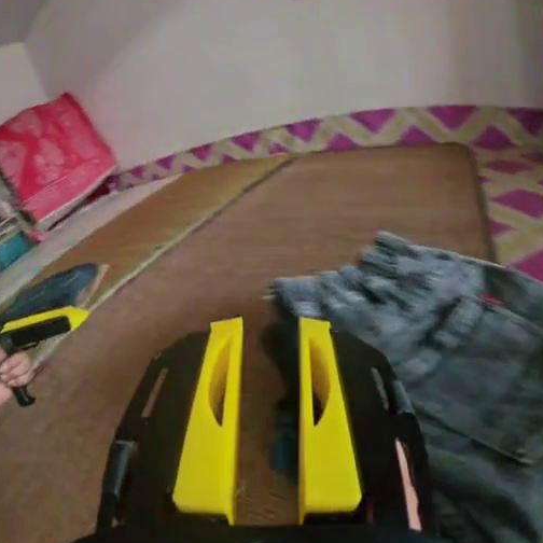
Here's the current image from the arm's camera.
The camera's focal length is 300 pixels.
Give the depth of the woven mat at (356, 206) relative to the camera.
0.97 meters.

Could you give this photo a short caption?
A gripper with yellow jaws reaches toward a rumpled grey garment on a brown surface, with another gripper held at the left.

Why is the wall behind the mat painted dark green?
The wall isn't dark green; it's a pale, whitish colour.

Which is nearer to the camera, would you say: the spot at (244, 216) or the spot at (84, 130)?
The spot at (244, 216).

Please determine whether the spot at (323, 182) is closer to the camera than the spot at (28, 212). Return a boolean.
True

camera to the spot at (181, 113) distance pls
2.14 meters.

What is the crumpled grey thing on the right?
It looks like a denim-style garment, such as jeans or shorts.

